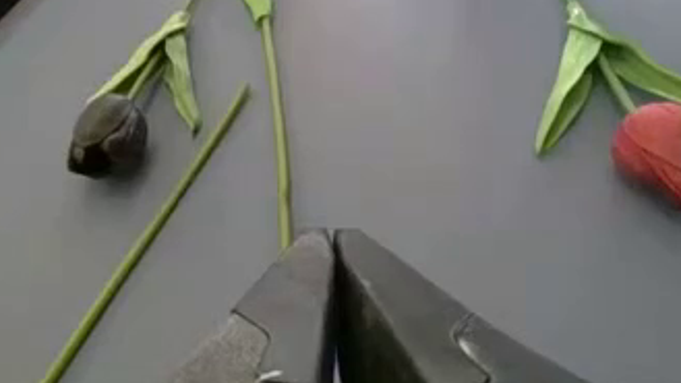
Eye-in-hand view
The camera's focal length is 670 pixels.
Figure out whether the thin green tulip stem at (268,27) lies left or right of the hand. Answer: left
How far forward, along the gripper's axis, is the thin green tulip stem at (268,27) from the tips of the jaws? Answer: about 12.0 inches
